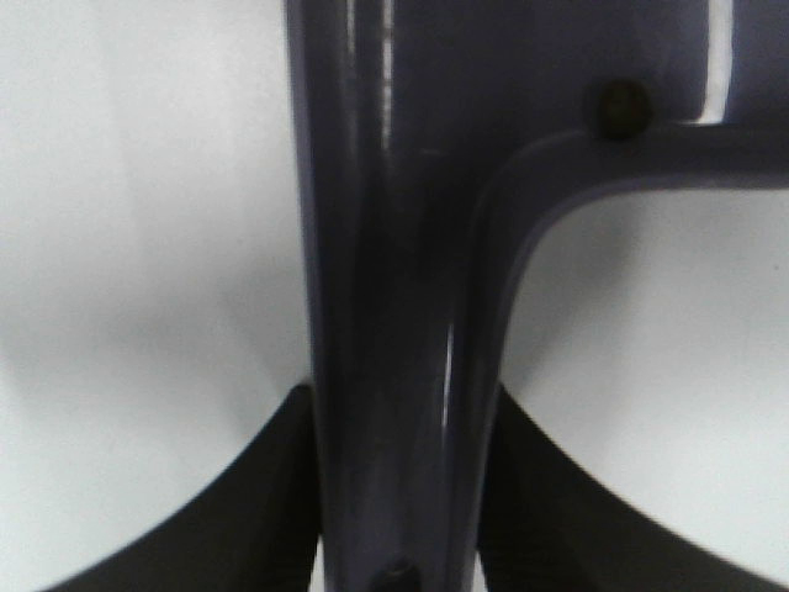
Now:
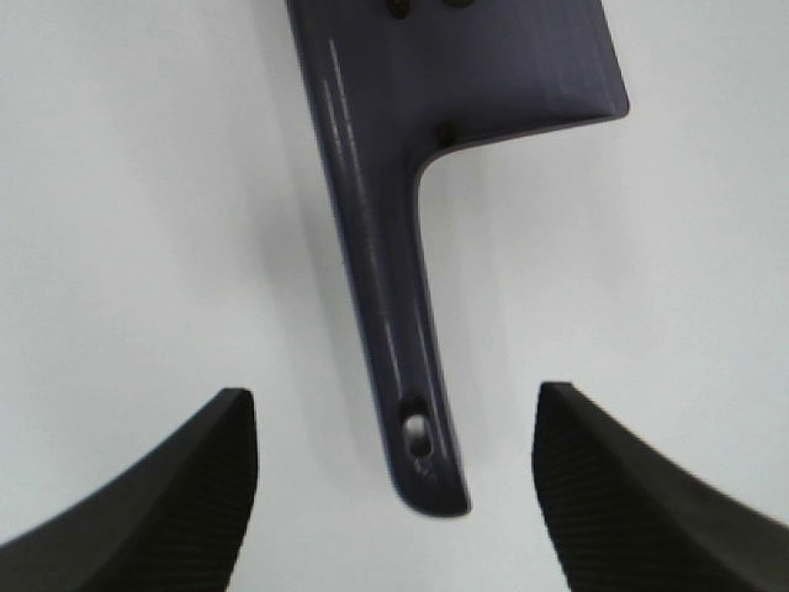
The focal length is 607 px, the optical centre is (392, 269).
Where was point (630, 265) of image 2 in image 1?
out of view
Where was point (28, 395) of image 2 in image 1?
out of view
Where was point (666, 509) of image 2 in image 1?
on the gripper
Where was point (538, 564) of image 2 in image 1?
out of view
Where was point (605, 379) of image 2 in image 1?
out of view
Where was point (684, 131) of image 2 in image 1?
out of view
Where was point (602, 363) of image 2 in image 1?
out of view
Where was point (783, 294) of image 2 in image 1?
out of view
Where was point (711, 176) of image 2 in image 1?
out of view
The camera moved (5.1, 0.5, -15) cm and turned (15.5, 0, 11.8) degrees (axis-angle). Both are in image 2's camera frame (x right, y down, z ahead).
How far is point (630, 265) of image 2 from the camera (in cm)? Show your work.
In image 1: out of view, so can't triangulate
Estimated depth ≈ 26.4 cm
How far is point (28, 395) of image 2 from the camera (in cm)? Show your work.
In image 1: out of view, so can't triangulate
Estimated depth ≈ 25.2 cm
